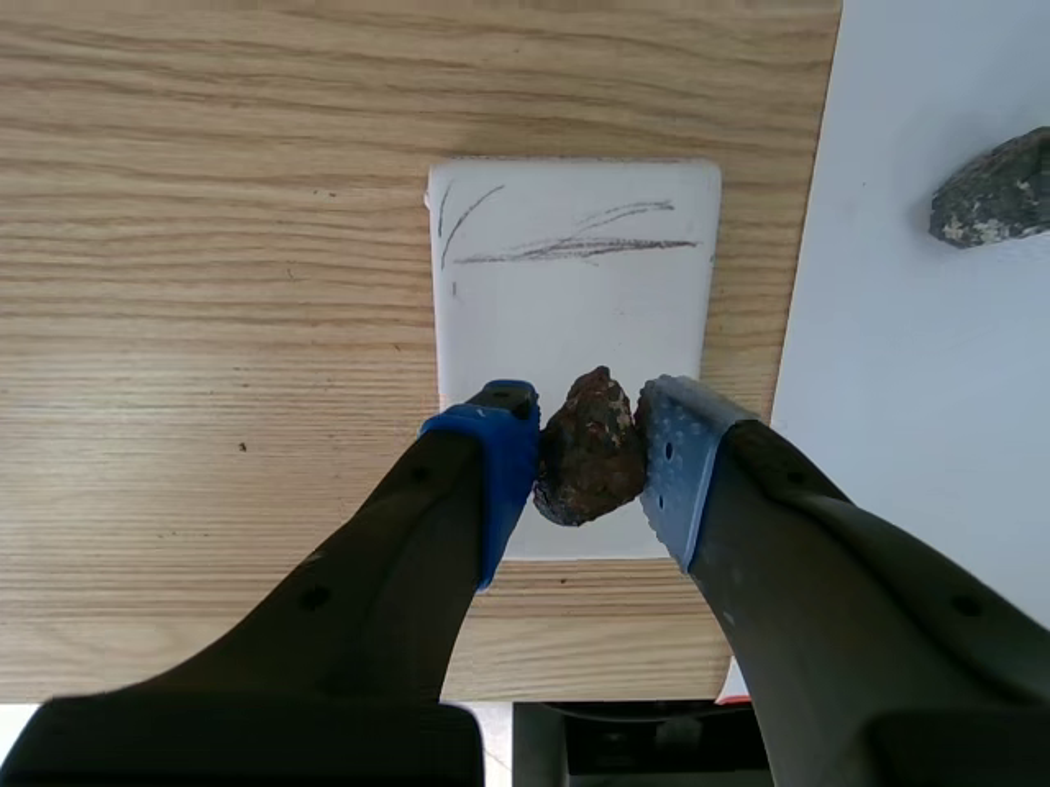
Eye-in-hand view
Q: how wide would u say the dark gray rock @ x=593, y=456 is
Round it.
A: Maybe 2 centimeters.
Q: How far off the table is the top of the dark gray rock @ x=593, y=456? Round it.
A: It reaches 5 centimeters.
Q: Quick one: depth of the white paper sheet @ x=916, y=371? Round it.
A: It's roughly 17 centimeters from the lens.
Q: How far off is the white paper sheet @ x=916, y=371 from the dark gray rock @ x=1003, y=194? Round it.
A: Around 5 centimeters.
